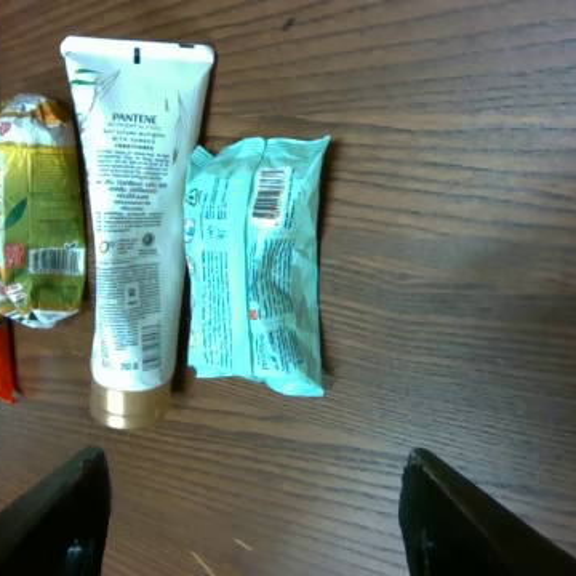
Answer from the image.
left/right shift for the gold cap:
left by 2.8 inches
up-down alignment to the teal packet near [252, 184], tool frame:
up by 0.5 inches
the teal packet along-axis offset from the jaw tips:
6.7 inches
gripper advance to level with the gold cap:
6.5 inches
